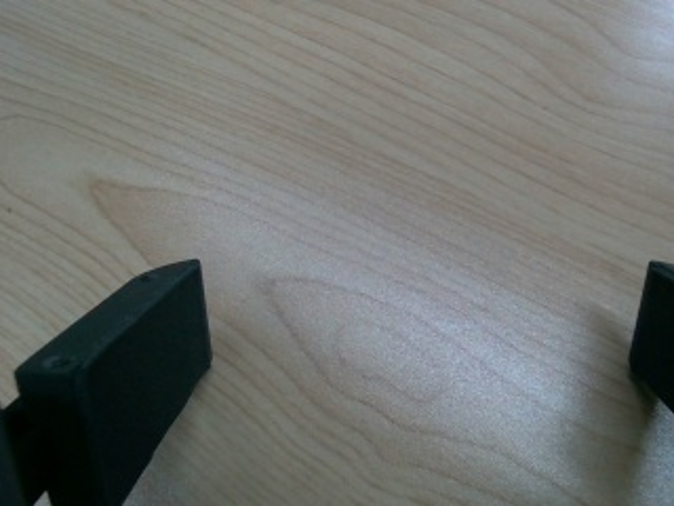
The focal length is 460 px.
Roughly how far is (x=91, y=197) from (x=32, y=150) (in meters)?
0.026

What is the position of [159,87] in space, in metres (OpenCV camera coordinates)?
(-0.052, -0.049, 0.140)

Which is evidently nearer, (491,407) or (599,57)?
(491,407)

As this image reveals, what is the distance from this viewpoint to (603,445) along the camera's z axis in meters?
0.085

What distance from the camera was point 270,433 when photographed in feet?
0.303

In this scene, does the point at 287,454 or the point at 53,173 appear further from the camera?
the point at 53,173

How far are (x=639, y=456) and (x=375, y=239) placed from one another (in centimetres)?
7.1

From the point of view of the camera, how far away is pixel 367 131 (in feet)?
0.414

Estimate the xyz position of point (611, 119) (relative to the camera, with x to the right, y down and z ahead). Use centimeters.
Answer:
(7.7, -3.8, 12.2)

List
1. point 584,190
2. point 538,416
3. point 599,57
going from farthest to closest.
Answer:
1. point 599,57
2. point 584,190
3. point 538,416

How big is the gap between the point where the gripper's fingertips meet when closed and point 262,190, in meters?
0.045

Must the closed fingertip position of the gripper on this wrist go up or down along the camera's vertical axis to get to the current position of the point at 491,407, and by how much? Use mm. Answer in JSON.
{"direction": "down", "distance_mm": 25}

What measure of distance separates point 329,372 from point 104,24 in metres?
0.138

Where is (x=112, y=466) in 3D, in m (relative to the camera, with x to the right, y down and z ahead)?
(-0.030, 0.028, 0.064)

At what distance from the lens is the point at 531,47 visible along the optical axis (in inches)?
5.40

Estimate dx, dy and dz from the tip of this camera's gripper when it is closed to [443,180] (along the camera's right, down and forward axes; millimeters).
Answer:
(9, -25, 6)

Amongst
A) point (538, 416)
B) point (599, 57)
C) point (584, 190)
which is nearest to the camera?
point (538, 416)

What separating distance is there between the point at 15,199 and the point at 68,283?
32mm

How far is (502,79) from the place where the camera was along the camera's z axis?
0.132 m

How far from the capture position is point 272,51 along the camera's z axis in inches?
5.67

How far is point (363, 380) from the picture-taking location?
0.095 m

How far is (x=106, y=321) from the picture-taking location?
0.224 ft

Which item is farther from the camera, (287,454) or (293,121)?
(293,121)

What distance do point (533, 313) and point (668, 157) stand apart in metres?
0.062

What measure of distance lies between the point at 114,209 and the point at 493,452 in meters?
0.105

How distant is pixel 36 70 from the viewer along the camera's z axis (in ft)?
0.485

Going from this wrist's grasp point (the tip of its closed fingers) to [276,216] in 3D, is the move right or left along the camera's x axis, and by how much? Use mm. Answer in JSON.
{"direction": "left", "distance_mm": 34}
